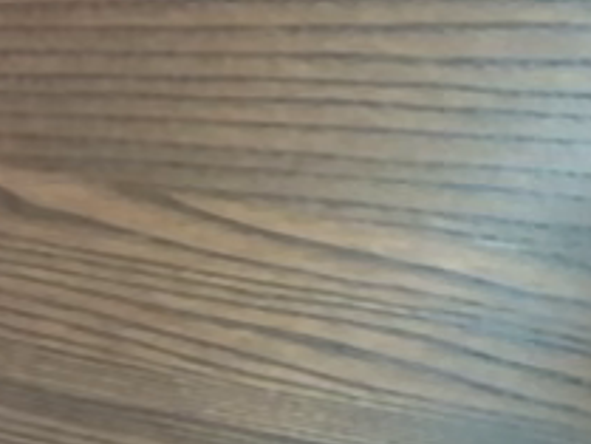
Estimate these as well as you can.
Q: Which is at less depth: the surface at column 533, row 227 or the surface at column 111, row 139?
A: The surface at column 533, row 227.
Q: Give me the range from the camera to the surface at column 428, row 397. I need it in centimetres.
A: 28.7 cm.
Q: how far the surface at column 533, row 227 from the surface at column 21, row 207
I need it in centimetres.
A: 17.2 cm.
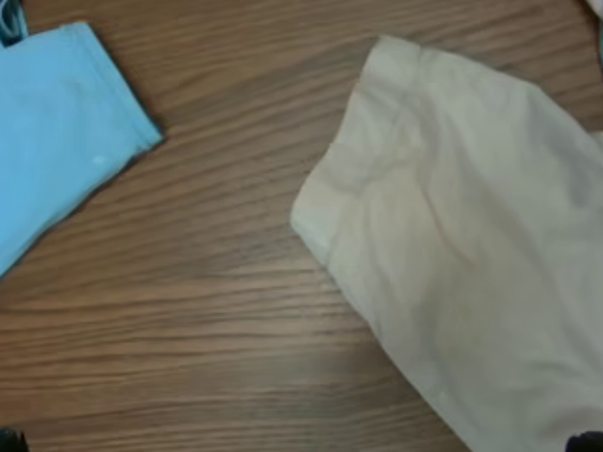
Q: Give me the range from the camera to the surface at column 83, row 14. I need it in centimetres.
A: 38.1 cm.
Q: how far the surface at column 522, row 159 from the surface at column 213, row 108
I need it in centimetres.
A: 17.8 cm.
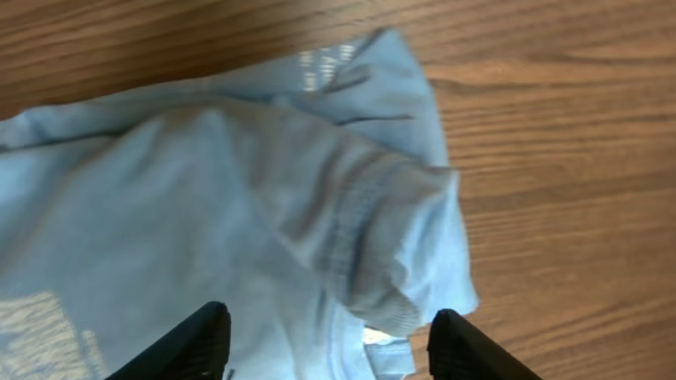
Q: Give me the range from the camera to the surface at column 644, row 279. I need it in centimetres.
A: 25.3 cm.
Q: how far the surface at column 537, row 47 from the surface at column 270, row 9
I need it in centimetres.
A: 13.0 cm.
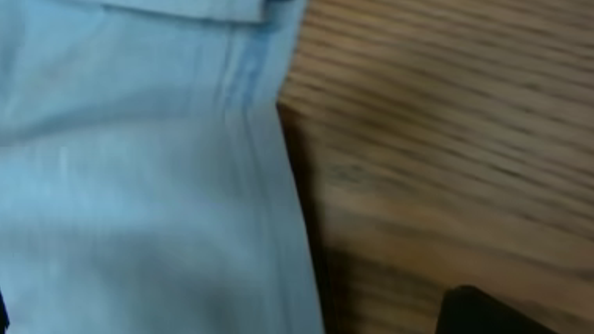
Q: Give me the range from the camera to the surface at column 254, row 0. I need it in centimetres.
A: 14.3 cm.
Q: how far the surface at column 254, row 0 from the surface at column 576, row 30
I need it in centimetres.
A: 8.7 cm.
